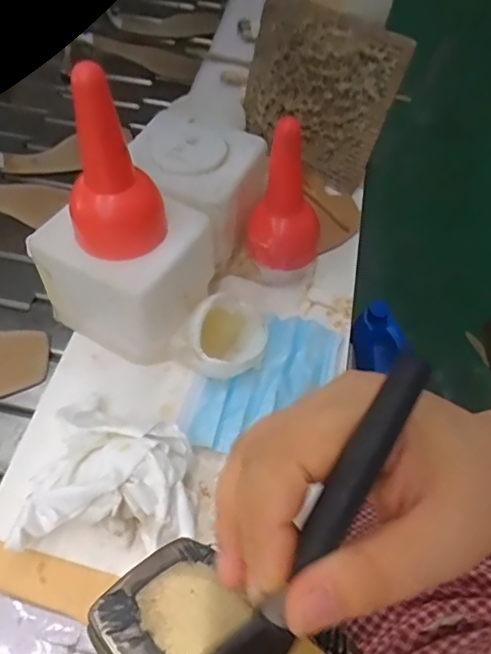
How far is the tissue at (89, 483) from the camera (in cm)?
39.6
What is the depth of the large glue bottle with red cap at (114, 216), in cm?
41.2
